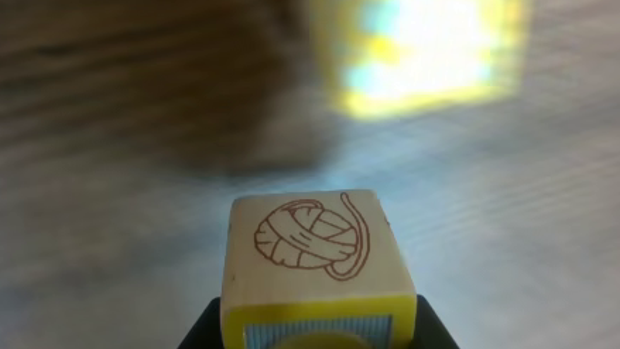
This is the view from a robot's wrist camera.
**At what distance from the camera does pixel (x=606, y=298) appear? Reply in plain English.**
Relative to the camera, pixel (x=606, y=298) sits at a depth of 15.6 centimeters.

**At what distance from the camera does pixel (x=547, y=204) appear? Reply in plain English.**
Relative to the camera, pixel (x=547, y=204) sits at a depth of 12.9 centimeters.

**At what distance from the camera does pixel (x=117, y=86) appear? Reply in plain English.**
Relative to the camera, pixel (x=117, y=86) sits at a depth of 9.4 centimeters.

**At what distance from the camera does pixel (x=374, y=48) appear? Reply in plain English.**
Relative to the camera, pixel (x=374, y=48) sits at a depth of 9.8 centimeters.

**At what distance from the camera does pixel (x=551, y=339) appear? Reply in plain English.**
Relative to the camera, pixel (x=551, y=339) sits at a depth of 16.3 centimeters.

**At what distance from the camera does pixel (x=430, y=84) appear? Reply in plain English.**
Relative to the camera, pixel (x=430, y=84) sits at a depth of 10.4 centimeters.

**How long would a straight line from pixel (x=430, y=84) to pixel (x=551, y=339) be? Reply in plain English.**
The direct distance between pixel (x=430, y=84) and pixel (x=551, y=339) works out to 11.5 centimeters.

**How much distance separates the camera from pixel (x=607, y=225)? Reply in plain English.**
In camera coordinates, pixel (x=607, y=225) has a depth of 13.7 centimeters.

